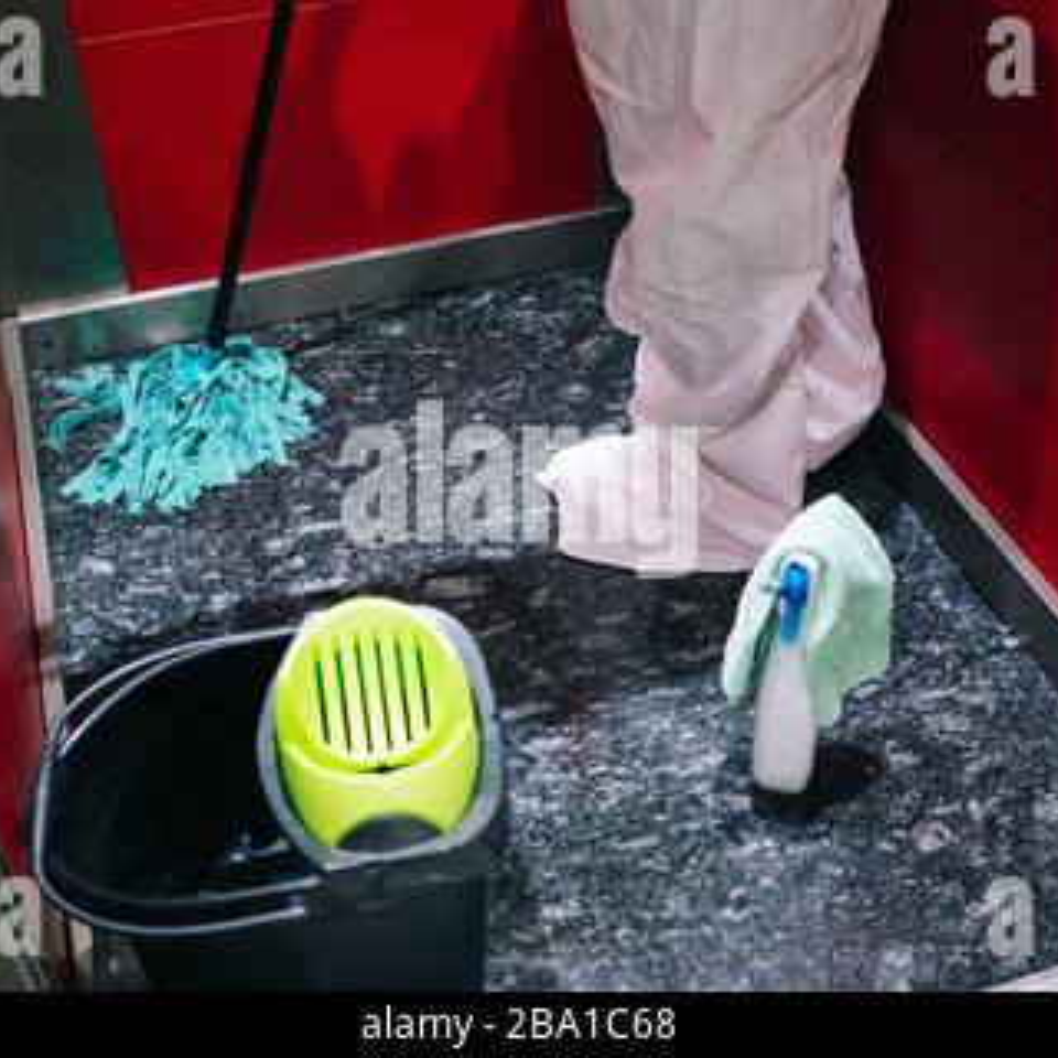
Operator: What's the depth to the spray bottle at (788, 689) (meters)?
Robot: 1.91 m
